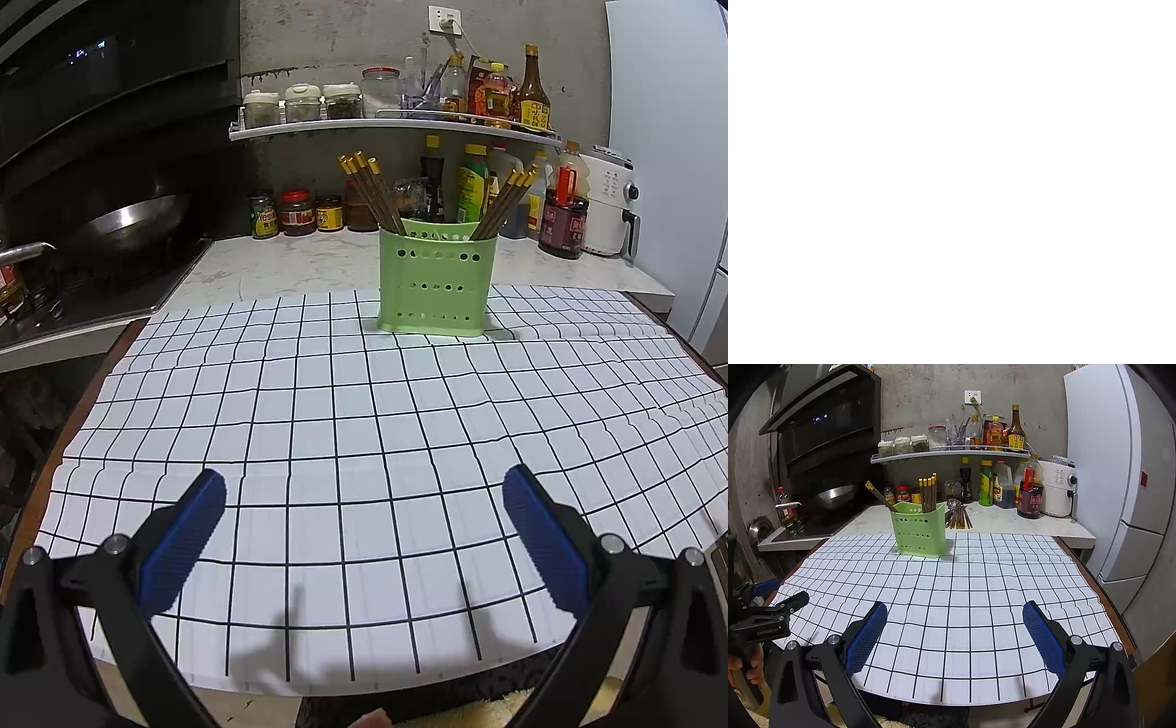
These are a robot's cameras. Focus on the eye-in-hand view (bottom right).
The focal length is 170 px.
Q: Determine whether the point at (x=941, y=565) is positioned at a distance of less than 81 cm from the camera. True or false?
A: True.
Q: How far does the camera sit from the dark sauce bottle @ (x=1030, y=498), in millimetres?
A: About 670 mm.
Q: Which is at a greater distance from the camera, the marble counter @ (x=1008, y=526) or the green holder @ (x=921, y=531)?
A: The marble counter.
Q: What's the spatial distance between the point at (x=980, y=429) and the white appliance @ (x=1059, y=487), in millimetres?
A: About 480 mm.
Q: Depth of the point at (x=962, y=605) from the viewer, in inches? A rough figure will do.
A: About 13 in.
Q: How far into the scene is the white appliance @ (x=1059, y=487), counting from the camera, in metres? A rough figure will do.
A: About 0.66 m.
